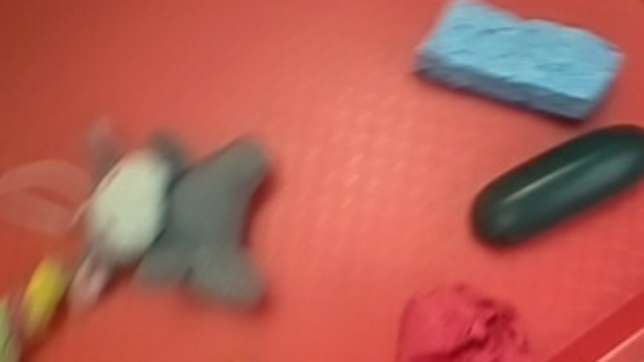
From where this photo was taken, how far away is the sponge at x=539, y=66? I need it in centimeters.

26cm.

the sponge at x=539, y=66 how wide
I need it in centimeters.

3cm.

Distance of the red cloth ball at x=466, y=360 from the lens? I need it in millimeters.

230mm.

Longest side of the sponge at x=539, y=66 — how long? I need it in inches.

3in.

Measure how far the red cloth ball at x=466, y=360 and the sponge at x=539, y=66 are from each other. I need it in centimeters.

11cm.

